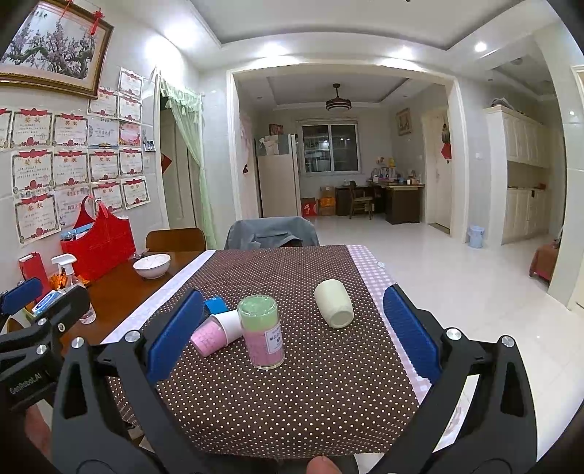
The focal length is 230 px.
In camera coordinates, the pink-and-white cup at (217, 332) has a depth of 0.384m.
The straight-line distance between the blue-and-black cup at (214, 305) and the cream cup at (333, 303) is 0.266m.
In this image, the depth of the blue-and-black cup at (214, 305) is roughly 0.473m.
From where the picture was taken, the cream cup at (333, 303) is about 0.452m away.
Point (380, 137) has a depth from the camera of 4.898m.
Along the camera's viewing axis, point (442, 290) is 1.640m out.
